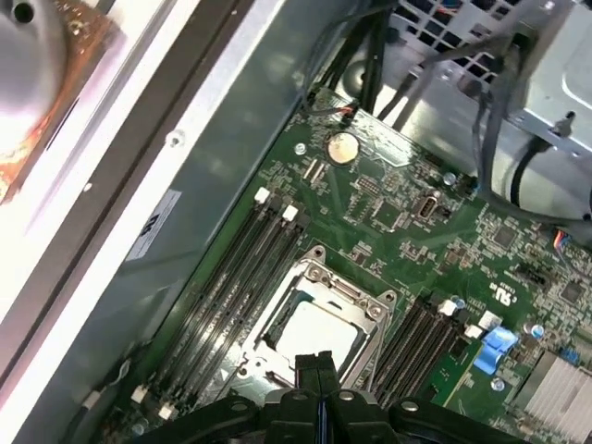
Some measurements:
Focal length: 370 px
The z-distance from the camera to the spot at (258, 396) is 24.3 cm.
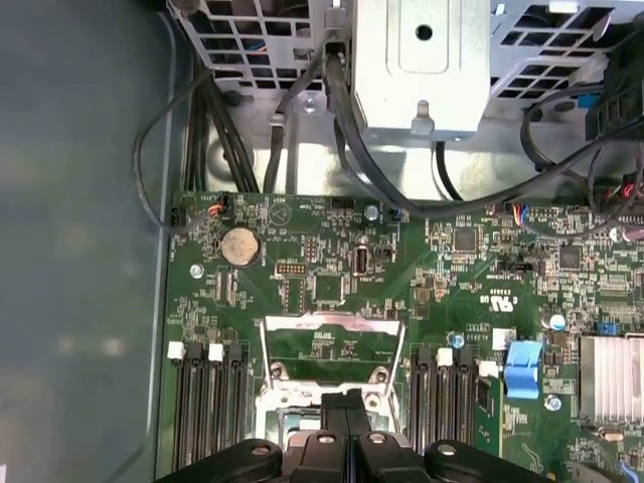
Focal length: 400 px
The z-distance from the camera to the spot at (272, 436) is 20.9 cm.
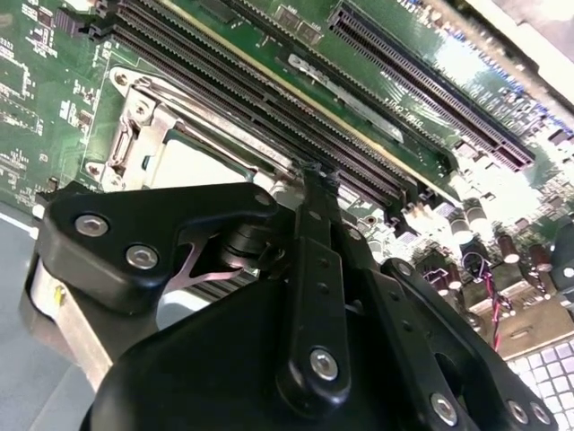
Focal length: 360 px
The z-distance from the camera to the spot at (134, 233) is 7.6 cm.
